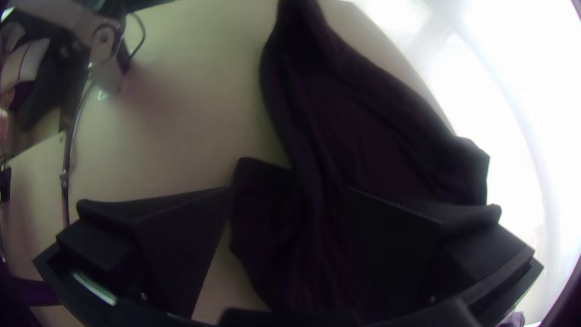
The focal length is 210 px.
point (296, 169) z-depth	25 cm
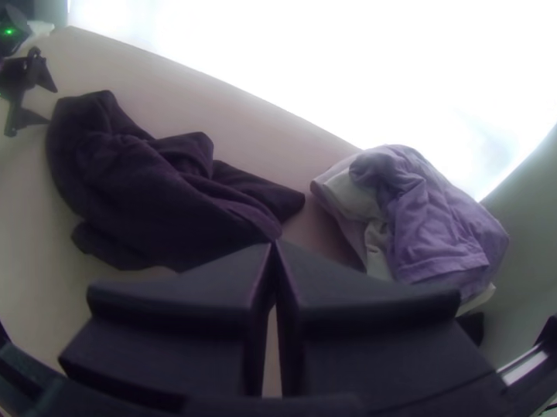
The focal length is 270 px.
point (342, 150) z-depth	53 cm
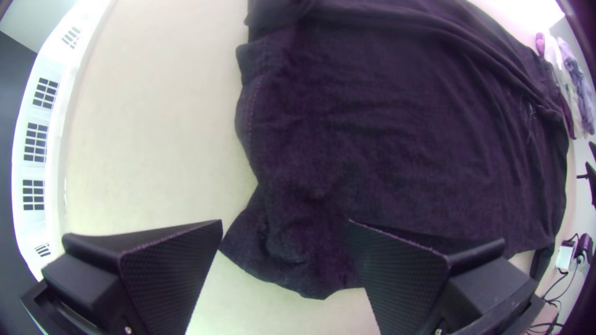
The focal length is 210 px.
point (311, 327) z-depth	13 cm
